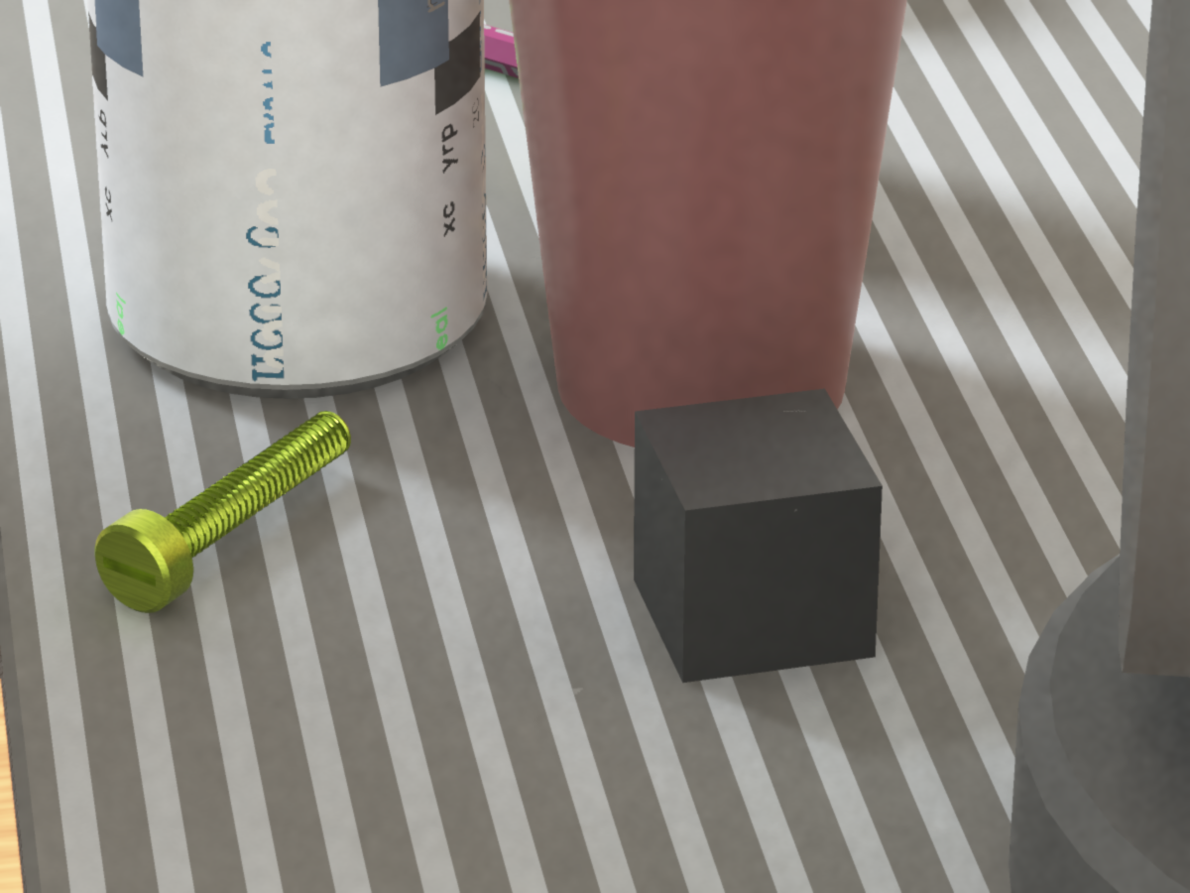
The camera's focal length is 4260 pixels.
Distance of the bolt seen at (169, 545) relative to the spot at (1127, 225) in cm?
21.0
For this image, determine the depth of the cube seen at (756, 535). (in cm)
63.5
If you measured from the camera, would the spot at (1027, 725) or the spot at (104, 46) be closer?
spot at (1027, 725)
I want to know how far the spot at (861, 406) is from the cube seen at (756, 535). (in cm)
8.8
